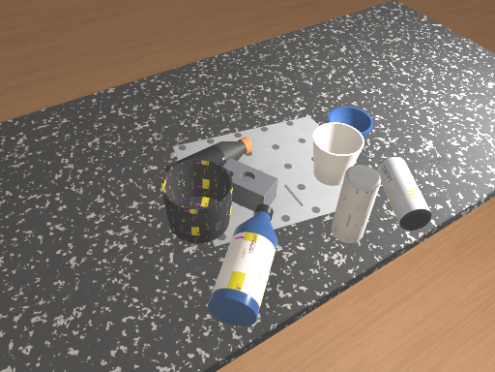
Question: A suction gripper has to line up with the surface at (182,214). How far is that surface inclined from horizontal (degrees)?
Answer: 89 deg

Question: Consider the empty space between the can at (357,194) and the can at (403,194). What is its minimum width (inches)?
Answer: 2.3 inches

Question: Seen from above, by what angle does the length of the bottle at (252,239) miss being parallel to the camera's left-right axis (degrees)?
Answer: 75 deg

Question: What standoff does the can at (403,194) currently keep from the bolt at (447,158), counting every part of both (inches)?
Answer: 2.4 inches

